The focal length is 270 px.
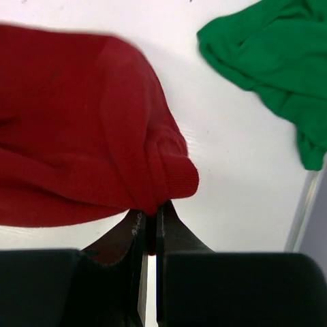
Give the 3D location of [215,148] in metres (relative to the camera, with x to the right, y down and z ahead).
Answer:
(0.074, -0.022, 0.385)

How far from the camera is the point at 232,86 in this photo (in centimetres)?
38.2

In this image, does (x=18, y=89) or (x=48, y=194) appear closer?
(x=48, y=194)

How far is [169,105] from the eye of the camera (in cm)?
37.0

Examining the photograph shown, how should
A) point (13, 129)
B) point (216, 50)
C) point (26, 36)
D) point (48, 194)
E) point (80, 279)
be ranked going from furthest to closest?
point (216, 50) > point (26, 36) > point (13, 129) > point (48, 194) > point (80, 279)

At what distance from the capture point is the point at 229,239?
39.9cm

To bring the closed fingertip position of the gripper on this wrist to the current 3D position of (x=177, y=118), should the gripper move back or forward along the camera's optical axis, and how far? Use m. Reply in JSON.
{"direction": "forward", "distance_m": 0.223}

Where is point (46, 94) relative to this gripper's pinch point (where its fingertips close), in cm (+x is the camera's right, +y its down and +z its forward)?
(-11.5, -9.0, 12.6)

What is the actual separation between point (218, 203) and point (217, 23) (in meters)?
0.248

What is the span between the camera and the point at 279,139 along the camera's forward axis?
0.401m

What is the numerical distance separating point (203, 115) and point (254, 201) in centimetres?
14.9

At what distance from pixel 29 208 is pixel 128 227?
0.115m

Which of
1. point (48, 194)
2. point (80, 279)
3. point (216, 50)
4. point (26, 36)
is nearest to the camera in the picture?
point (80, 279)

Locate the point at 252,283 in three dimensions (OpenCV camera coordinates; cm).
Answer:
(1.0, 1.4, 3.1)

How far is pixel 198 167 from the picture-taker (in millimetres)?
382

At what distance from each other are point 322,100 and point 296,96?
0.117 feet

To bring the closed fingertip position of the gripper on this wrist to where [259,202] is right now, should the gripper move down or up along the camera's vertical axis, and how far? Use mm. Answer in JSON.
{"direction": "down", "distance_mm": 38}

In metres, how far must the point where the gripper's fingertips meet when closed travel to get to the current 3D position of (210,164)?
0.248

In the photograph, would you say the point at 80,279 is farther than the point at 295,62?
No

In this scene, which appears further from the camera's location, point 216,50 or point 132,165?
point 216,50

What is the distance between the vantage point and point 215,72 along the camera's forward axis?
1.234ft

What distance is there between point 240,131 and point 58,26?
0.915ft

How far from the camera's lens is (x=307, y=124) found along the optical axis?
0.387 metres

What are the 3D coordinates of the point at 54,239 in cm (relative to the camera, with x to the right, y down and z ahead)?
(-14.5, 10.1, 35.6)

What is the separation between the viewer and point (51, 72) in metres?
0.285

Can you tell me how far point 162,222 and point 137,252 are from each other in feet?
0.094

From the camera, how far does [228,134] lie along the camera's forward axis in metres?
0.386
